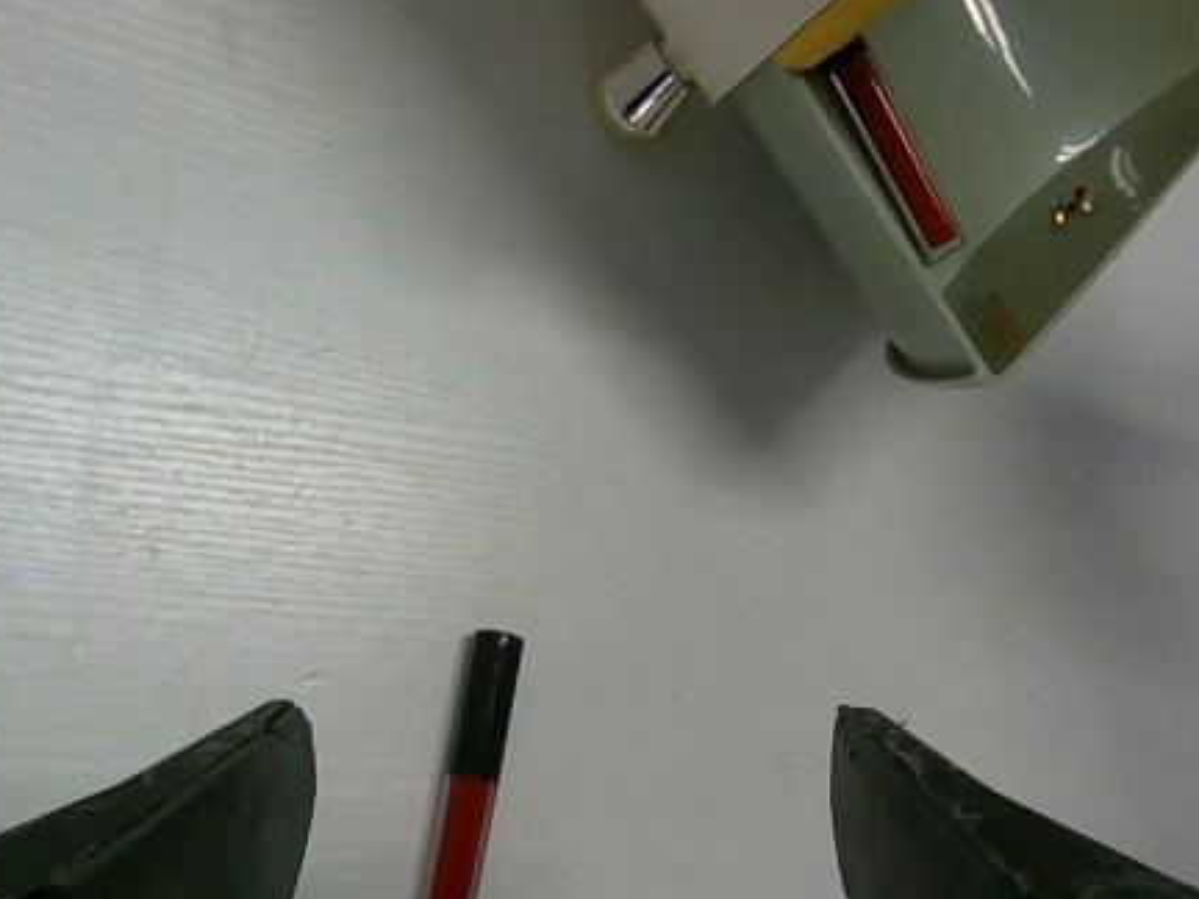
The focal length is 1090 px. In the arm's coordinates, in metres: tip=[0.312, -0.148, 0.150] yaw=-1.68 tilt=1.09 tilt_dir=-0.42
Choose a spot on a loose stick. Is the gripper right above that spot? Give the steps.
Loose stick: pixel (456, 833)
Spot straight below the gripper: (304, 732)
Error right in the picture ≈ 0.038 m
Error up in the picture ≈ -0.025 m
Picture right, in the arm's axes = (cos(yaw), sin(yaw)) = (cos(-1.68), sin(-1.68)) = (-0.109, -0.994)
Picture up, in the arm's axes = (-sin(yaw), cos(yaw)) = (0.994, -0.109)
Move = error right * picture right + error up * picture up = 0.038 * (-0.109, -0.994) + (-0.025) * (0.994, -0.109) = (-0.029, -0.035) m
Goal = tip + move = (0.312, -0.148) + (-0.029, -0.035) = (0.283, -0.183) m
Distance to move = sqrt((-0.029)^2 + (-0.035)^2) = 0.045 m
Lined up (within 0.02 m)? 0.045 >= 0.02, so no
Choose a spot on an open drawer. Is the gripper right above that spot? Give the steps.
Open drawer: pixel (1155, 98)
Spot straight below the gripper: (304, 732)
Error right in the picture ≈ 0.254 m
Error up in the picture ≈ 0.210 m
Picture right, in the arm's axes = (cos(yaw), sin(yaw)) = (cos(-1.68), sin(-1.68)) = (-0.109, -0.994)
Picture up, in the arm's axes = (-sin(yaw), cos(yaw)) = (0.994, -0.109)
Move = error right * picture right + error up * picture up = 0.254 * (-0.109, -0.994) + 0.210 * (0.994, -0.109) = (0.181, -0.275) m
Goal = tip + move = (0.312, -0.148) + (0.181, -0.275) = (0.493, -0.423) m
Distance to move = sqrt(0.181^2 + (-0.275)^2) = 0.329 m
Lined up (within 0.02 m)? 0.329 >= 0.02, so no
